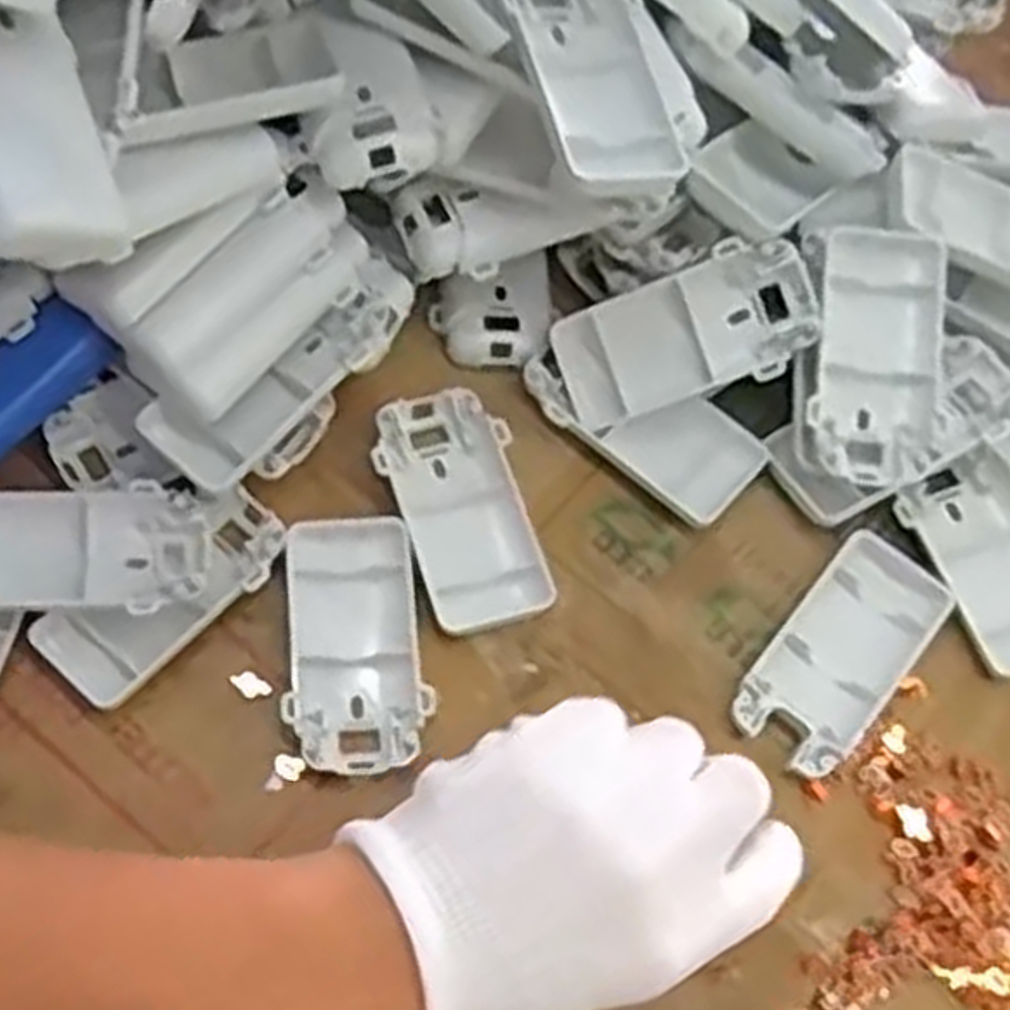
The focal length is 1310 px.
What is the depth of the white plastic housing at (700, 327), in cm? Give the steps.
Edges: (558, 376), (815, 290)
True size ≈ 10.5 cm
Size in the image = √((815 - 558)² + (376 - 290)²) = 271 px
Depth = focal length · true size / size in the image = 1310 · 10.5 / 271 = 50.8 cm
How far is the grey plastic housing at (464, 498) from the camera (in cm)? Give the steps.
Edges: (423, 398), (498, 629)
True size ≈ 9.3 cm
Size in the image = √((498 - 423)² + (629 - 398)²) = 243 px
Depth = focal length · true size / size in the image = 1310 · 9.3 / 243 = 50.1 cm
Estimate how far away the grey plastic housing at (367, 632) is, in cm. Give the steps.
Edges: (344, 519), (362, 778)
True size ≈ 9.5 cm
Size in the image = √((362 - 344)² + (778 - 519)²) = 260 px
Depth = focal length · true size / size in the image = 1310 · 9.5 / 260 = 47.9 cm
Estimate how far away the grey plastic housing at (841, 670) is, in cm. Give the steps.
Edges: (889, 543), (748, 739)
True size ≈ 9.0 cm
Size in the image = √((889 - 748)² + (739 - 543)²) = 241 px
Depth = focal length · true size / size in the image = 1310 · 9.0 / 241 = 48.9 cm
